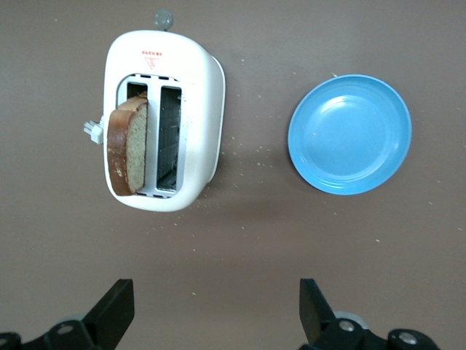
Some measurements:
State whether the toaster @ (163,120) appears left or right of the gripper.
left
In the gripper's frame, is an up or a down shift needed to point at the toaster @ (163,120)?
up
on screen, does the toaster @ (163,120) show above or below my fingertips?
above
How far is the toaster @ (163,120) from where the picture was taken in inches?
14.0 inches
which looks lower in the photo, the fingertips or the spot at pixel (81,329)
the spot at pixel (81,329)
